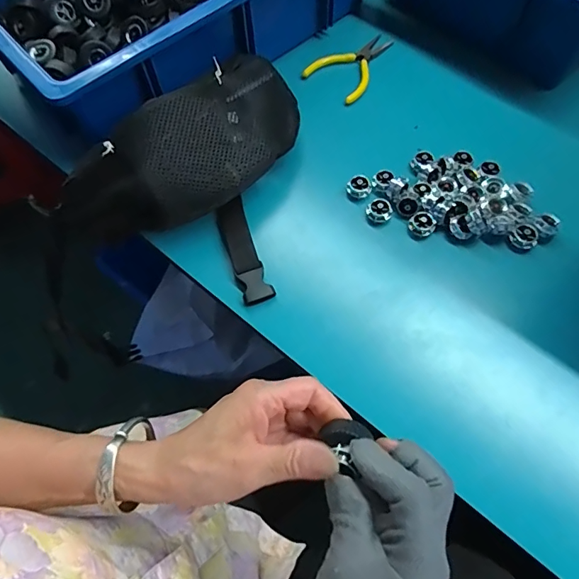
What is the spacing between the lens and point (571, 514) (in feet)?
1.082

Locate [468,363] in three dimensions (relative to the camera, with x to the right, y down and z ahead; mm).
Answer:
(158, 66, 395)

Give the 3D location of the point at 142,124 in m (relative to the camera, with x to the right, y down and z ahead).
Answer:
(-0.134, -0.151, 0.411)

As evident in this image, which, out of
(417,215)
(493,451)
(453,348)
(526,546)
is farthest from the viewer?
(417,215)

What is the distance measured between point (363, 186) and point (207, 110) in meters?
0.173

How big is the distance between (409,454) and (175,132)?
336mm

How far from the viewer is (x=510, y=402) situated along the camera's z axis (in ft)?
1.231

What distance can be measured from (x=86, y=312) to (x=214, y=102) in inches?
29.72

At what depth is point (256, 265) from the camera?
0.435m

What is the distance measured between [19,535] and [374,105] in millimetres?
530

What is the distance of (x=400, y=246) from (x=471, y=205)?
8.0cm

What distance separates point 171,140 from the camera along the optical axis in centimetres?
41.3

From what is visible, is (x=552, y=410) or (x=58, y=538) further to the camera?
(x=552, y=410)

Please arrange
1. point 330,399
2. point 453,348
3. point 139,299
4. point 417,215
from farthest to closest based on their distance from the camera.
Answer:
point 139,299 → point 417,215 → point 453,348 → point 330,399

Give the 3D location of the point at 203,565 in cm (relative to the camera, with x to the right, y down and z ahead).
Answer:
(-6.8, 22.0, 35.6)

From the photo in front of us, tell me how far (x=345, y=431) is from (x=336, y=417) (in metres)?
0.015

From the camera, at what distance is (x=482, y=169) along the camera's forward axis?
468 millimetres

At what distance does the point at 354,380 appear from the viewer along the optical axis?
0.390 meters

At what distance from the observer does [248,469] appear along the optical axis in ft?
0.830

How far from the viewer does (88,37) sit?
510 mm

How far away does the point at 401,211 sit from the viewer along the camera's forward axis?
45.5 centimetres

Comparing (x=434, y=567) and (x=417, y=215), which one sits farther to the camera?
(x=417, y=215)

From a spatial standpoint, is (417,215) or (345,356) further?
(417,215)
